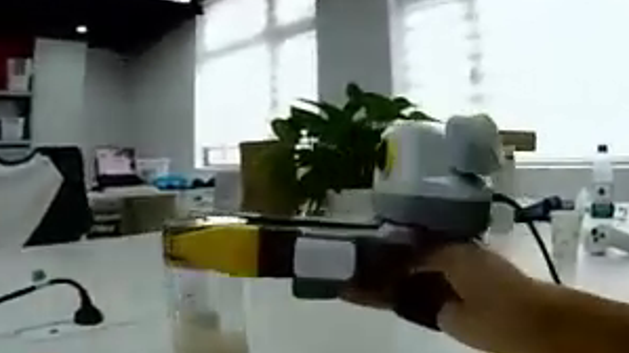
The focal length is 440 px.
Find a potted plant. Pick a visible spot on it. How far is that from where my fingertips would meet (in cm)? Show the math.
Where the fingertips would meet: pixel (268, 342), depth ≈ 12.4 cm
Potted plant: pixel (327, 156), depth ≈ 98.7 cm
Forward = object depth - fingertip depth = 98.7 - 12.4 = 86.3 cm
Right of the fingertips ≈ 11.4 cm
Down from the fingertips ≈ -8.7 cm
Total distance = √(forward² + right² + down²) = √(86.3² + 11.4² + (-8.7)²) = 87.5 cm
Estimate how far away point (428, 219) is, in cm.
23.8
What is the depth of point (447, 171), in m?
0.242
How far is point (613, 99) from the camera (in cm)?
174.1
